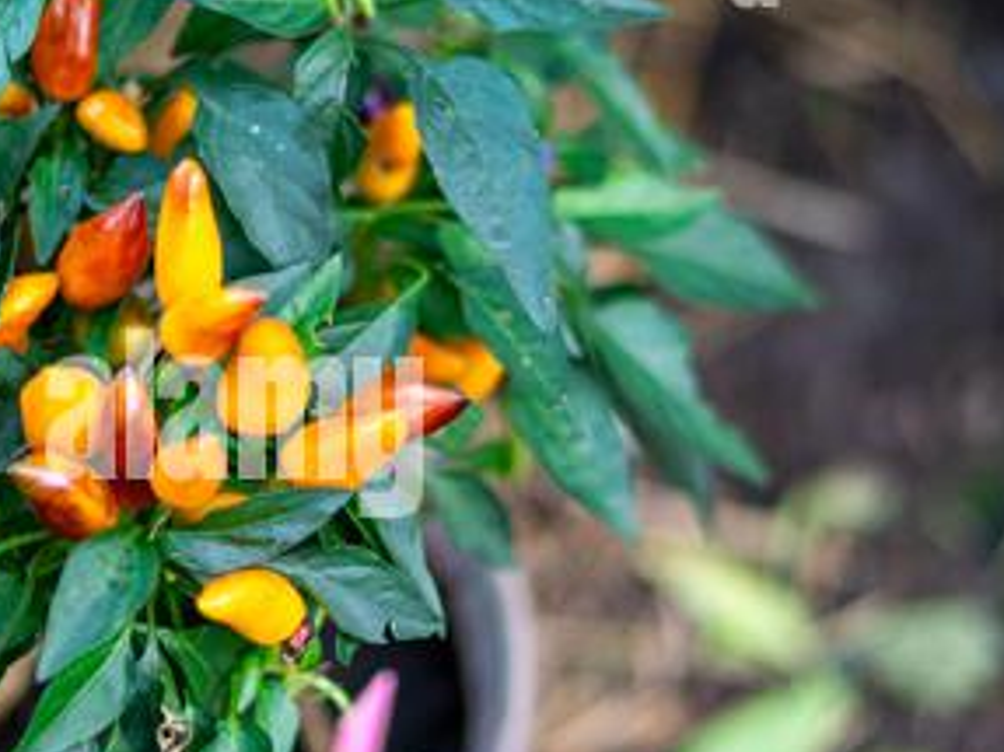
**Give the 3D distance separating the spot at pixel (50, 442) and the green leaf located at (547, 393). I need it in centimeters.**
13.3 cm.

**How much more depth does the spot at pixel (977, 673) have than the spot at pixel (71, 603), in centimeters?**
43.4 cm.

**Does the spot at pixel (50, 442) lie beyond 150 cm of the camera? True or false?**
False.

